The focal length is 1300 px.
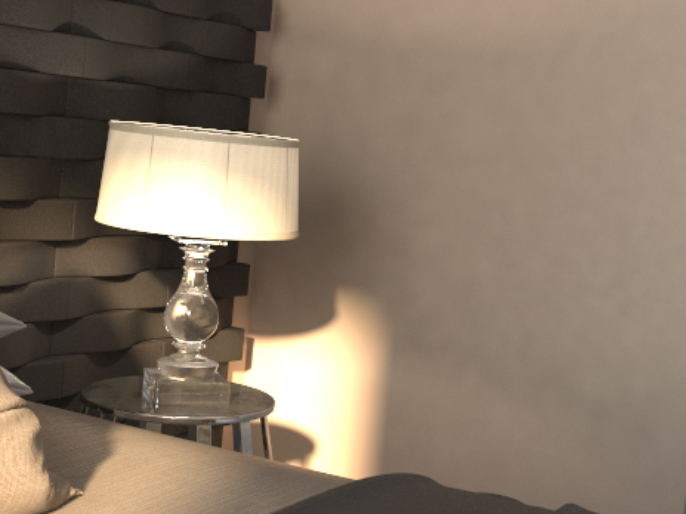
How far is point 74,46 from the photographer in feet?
10.6

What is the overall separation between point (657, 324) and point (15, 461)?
2281 mm

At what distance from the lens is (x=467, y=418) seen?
385 cm

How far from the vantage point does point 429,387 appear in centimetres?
391

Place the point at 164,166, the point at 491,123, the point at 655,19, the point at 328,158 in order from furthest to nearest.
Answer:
the point at 328,158 → the point at 491,123 → the point at 655,19 → the point at 164,166

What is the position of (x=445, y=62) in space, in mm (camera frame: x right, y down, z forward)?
(305, -573, 3832)

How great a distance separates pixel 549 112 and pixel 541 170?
0.54ft

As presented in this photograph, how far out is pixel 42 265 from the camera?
10.8ft

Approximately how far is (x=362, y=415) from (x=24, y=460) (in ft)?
7.97

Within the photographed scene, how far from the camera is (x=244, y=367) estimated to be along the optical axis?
4.24m

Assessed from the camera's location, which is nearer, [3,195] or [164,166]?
[164,166]

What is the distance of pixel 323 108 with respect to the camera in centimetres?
405

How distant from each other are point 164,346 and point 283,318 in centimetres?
55

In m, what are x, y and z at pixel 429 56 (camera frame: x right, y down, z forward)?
(0.26, -0.59, 3.86)

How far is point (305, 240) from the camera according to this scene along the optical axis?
4103 millimetres

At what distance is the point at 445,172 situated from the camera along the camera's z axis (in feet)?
12.6

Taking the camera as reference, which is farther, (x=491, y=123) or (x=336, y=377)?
(x=336, y=377)

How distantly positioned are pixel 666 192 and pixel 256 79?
1.26 m

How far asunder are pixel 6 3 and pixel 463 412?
1.71 metres

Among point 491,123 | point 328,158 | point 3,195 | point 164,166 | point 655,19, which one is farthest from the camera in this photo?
point 328,158

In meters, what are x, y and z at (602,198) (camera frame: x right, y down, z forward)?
(0.73, -0.17, 3.60)

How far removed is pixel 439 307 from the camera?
388cm
